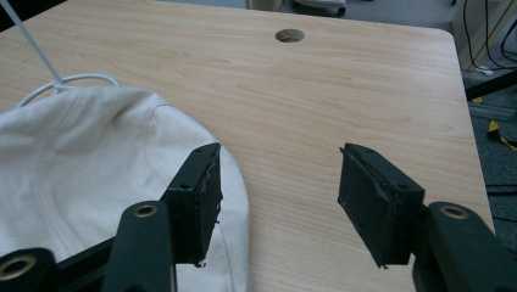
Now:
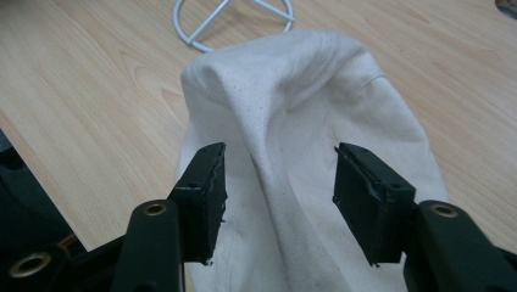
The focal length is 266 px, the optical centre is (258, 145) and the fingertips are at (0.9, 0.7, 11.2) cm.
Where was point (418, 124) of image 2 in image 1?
[208, 133]
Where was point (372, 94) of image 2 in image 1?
[159, 120]
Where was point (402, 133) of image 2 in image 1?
[193, 139]
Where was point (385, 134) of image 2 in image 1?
[184, 146]
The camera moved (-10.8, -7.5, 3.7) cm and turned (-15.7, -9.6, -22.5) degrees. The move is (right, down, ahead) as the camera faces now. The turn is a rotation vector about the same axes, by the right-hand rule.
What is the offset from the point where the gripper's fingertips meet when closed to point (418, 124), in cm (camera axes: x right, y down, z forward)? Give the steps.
In image 1: (208, 133)
Lens distortion: small
With the camera's turn undone = (208, 133) rotated by (15.7, 9.6, 22.5) degrees = (274, 49)
Shift in x = 274 - 418 = -144 px
Pixels from centre = 274 - 258 = 16 px
Depth = (focal length * move right - pixels from centre * move ahead) / shift = (266 * (-10.8) - 16 * 3.7) / (-144) = (-2872.8 - 59.2) / (-144) = -2932 / (-144) = 20.4 cm
Right of the camera ≈ 12.5 cm
Down from the camera ≈ -1.6 cm
From the fingertips = (right, down, depth) - fingertips = (12.5, -1.6, 20.4) - (0.9, 0.7, 11.2) = (11.6, -2.3, 9.2) cm
Between the fingers? no
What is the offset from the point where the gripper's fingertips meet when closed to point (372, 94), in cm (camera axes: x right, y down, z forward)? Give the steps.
In image 1: (159, 120)
Lens distortion: small
With the camera's turn undone = (159, 120) rotated by (15.7, 9.6, 22.5) degrees = (232, 17)
Shift in x = 232 - 372 = -140 px
Pixels from centre = 232 - 258 = -26 px
Depth = (focal length * move right - pixels from centre * move ahead) / shift = (266 * (-10.8) - (-26) * 3.7) / (-140) = (-2872.8 - (-96.2)) / (-140) = -2776.6 / (-140) = 19.8 cm
Right of the camera ≈ 8.6 cm
Down from the camera ≈ -3.9 cm
From the fingertips = (right, down, depth) - fingertips = (8.6, -3.9, 19.8) - (0.9, 0.7, 11.2) = (7.7, -4.6, 8.6) cm
Between the fingers? no
